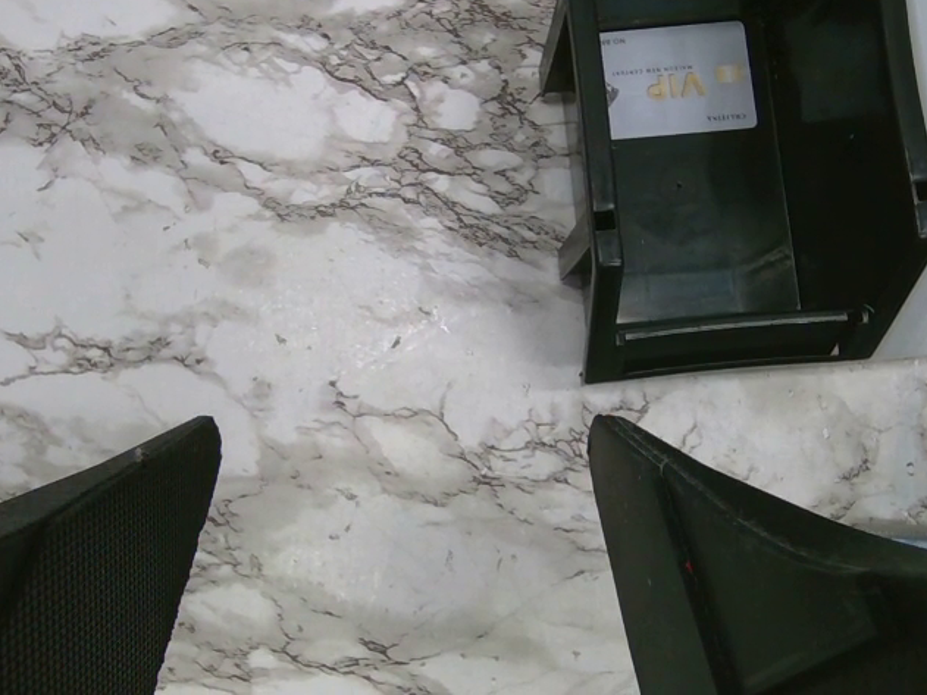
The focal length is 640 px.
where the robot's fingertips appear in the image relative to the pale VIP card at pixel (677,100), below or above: Below.
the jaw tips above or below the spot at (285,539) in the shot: Above.
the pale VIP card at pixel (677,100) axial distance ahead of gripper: 20.2 cm.
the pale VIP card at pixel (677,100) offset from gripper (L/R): 12.5 cm right.
